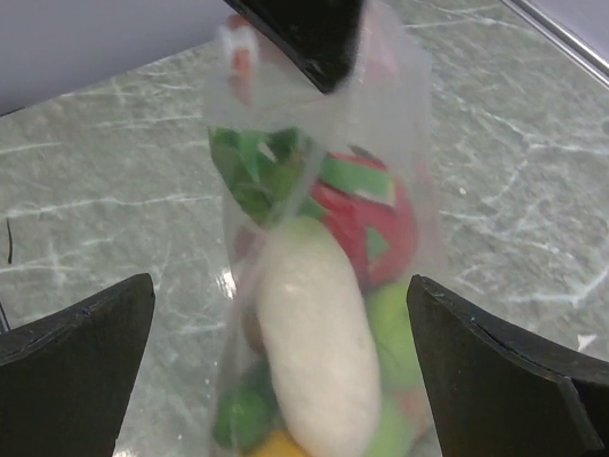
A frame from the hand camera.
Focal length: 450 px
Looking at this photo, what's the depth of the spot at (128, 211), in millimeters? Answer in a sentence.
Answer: The camera sees the spot at (128, 211) at a depth of 425 mm.
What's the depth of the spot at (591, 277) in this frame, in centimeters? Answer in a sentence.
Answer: Relative to the camera, the spot at (591, 277) sits at a depth of 43.7 cm.
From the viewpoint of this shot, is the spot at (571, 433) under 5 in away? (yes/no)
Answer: yes
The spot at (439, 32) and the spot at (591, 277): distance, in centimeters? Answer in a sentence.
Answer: The distance separating the spot at (439, 32) and the spot at (591, 277) is roughly 36.0 cm.
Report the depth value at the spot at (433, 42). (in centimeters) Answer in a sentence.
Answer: The spot at (433, 42) sits 58.6 cm from the camera.
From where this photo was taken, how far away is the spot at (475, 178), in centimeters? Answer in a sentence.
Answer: Along the camera's viewing axis, the spot at (475, 178) is 48.3 cm out.
